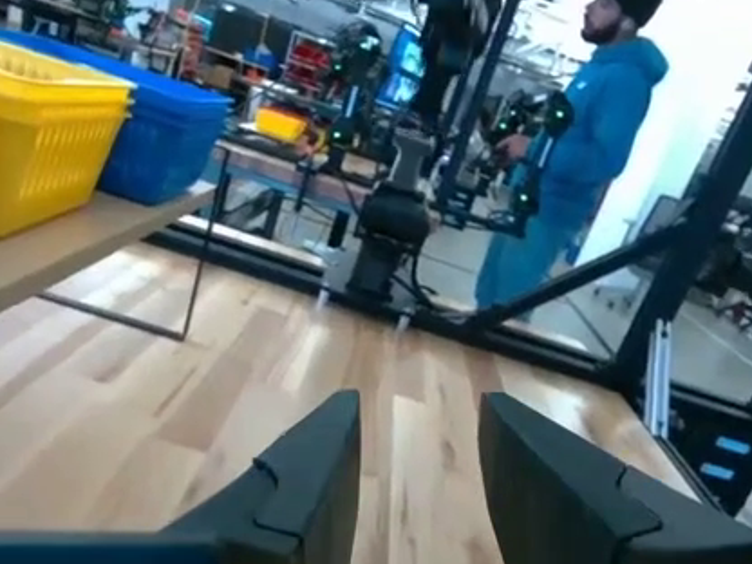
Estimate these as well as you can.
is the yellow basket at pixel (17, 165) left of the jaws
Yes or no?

Yes

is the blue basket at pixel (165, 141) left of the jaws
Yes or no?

Yes

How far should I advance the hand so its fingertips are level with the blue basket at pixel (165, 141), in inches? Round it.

Close to 11in.

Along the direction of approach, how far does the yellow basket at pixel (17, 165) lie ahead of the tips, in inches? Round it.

About 6in along the axis.

